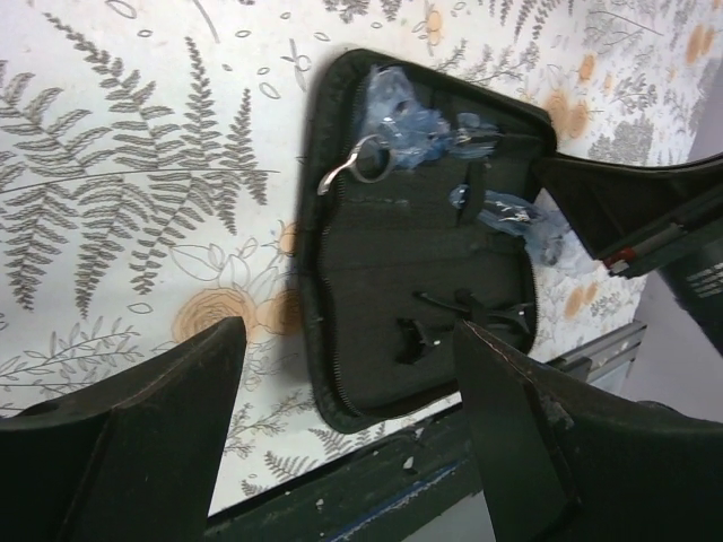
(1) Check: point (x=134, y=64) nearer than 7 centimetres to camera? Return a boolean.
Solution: false
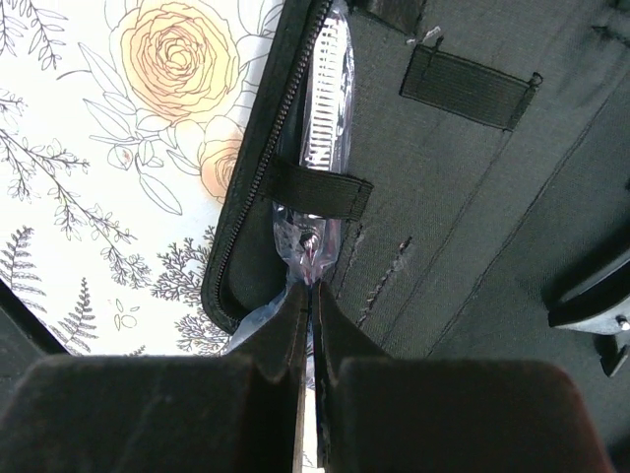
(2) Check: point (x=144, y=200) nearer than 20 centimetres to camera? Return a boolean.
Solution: true
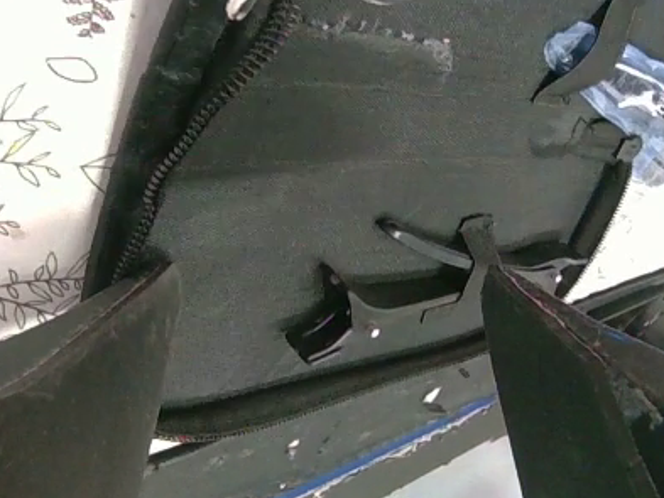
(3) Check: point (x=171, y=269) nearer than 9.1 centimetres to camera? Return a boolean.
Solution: false
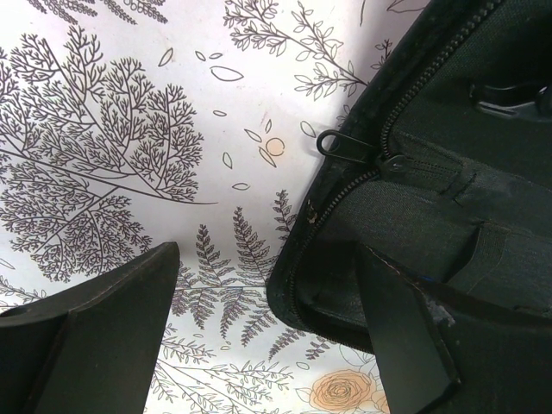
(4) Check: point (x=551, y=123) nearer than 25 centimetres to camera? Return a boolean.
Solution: true
